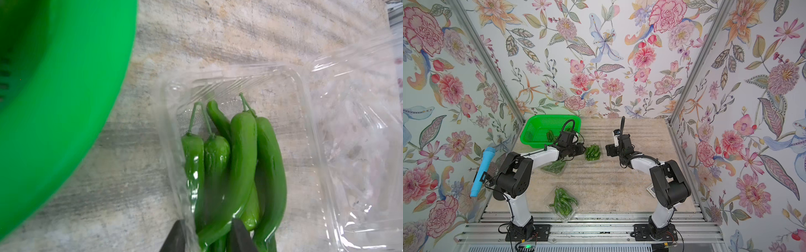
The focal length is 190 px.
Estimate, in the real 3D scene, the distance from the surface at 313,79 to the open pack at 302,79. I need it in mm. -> 27 mm
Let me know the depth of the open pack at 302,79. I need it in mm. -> 247 mm
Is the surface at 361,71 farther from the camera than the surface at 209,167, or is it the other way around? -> the surface at 361,71
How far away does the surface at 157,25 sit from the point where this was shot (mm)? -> 154 mm
